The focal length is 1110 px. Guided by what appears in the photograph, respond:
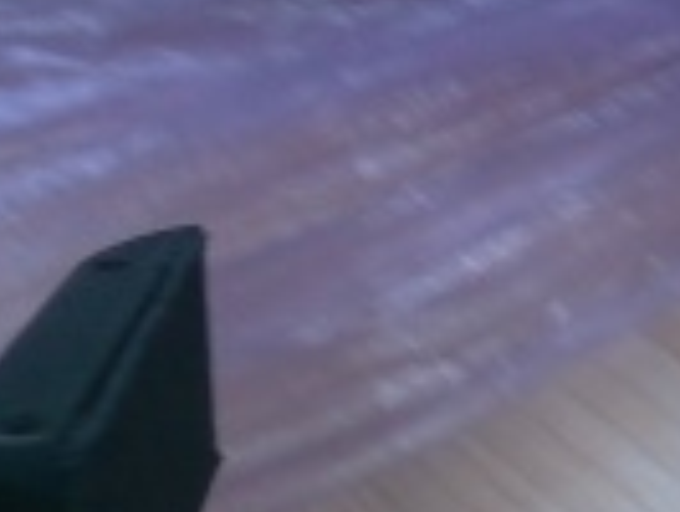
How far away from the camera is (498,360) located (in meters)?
0.152

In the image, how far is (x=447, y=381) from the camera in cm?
15.0

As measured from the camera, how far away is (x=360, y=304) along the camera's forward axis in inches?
6.11

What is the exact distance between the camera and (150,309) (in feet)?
0.275

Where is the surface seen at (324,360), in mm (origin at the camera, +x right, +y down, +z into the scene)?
(-2, 14, 151)

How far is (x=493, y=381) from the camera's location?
0.150 meters

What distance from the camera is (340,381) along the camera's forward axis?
0.492 ft

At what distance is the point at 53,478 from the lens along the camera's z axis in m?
0.067

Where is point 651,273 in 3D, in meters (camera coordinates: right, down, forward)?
(0.046, 0.003, 0.161)

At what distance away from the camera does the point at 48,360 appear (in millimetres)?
77

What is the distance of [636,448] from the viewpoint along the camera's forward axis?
0.475ft
